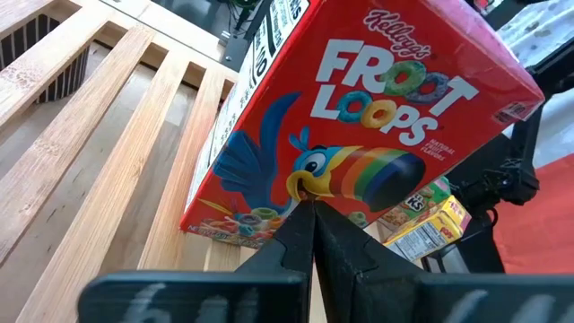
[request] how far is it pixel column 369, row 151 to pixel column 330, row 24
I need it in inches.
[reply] 2
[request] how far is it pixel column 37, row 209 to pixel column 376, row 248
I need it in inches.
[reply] 5
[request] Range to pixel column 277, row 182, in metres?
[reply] 0.10
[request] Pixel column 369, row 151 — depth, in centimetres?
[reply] 10
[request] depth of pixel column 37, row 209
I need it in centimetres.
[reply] 11
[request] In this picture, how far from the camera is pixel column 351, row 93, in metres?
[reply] 0.08
